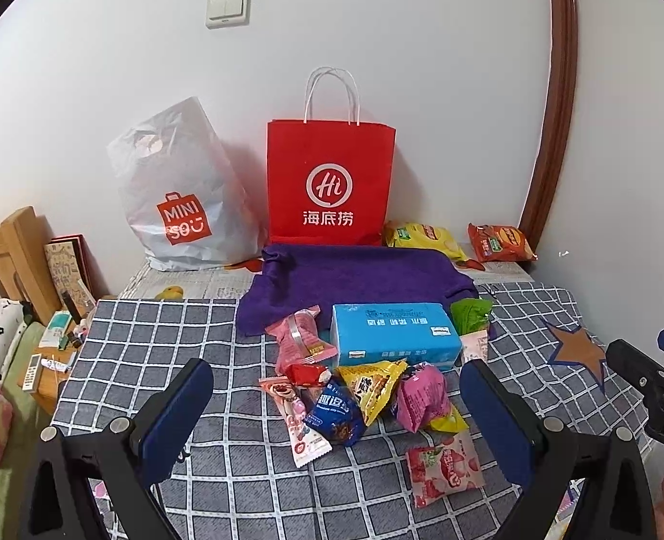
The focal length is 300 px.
Of the two, the surface at <303, 151> and the surface at <280, 345>, which is closest to the camera?
surface at <280, 345>
Give an estimate of the distance between the surface at <303, 151> and the surface at <418, 450>. Give it in centimetres. Roughly is fine. Leave out the unit.
48
Work out how much farther the surface at <341, 366> lies from the camera than the surface at <314, 518> does. Give it in centimetres. Roughly is fine. Leave out the unit.
13
So how far is the surface at <280, 345> from the surface at <193, 408> (centimetres)? Roughly is fine. Leave out the unit.
28
What is the distance between the camera and the surface at <191, 166> (centimetres)? Roughly is fine. Leave out the unit.
42
The surface at <193, 408> is how far from the camera (centimetres)? Roughly is fine. Leave out the unit.
8
